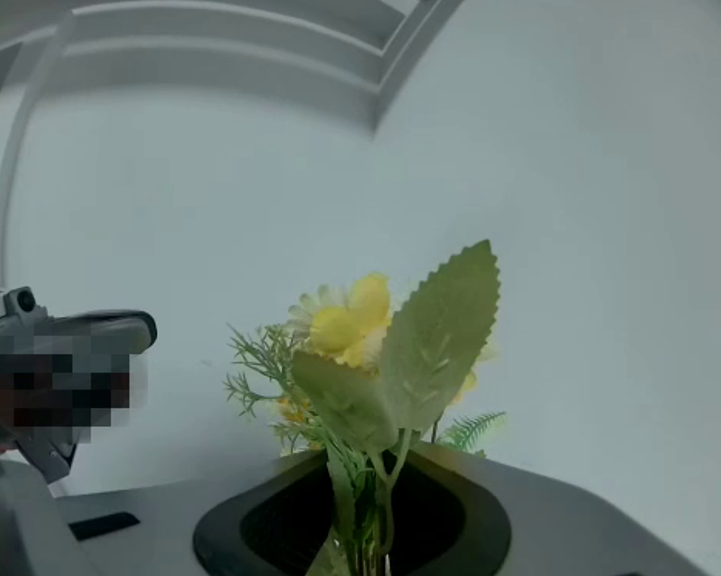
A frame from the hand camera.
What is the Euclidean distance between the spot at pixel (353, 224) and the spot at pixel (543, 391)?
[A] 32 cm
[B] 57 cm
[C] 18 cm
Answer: [B]
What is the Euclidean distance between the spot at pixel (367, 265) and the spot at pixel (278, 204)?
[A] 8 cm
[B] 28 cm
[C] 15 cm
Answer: [B]
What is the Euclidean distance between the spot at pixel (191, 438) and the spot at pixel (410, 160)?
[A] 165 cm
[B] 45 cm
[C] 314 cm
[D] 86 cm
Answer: [D]
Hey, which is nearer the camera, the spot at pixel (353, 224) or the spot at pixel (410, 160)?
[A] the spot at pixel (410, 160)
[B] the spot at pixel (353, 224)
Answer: [A]
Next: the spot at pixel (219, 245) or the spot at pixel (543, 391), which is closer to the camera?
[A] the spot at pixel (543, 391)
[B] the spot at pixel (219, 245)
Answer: [A]
